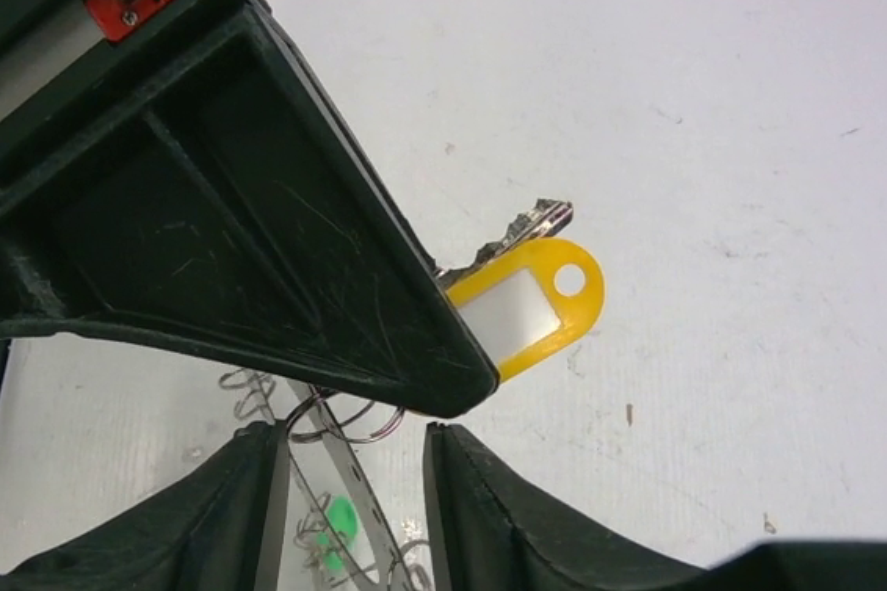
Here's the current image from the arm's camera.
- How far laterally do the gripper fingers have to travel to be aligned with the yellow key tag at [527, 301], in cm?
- right by 3.4 centimetres
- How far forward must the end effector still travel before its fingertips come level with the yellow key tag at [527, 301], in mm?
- 10 millimetres
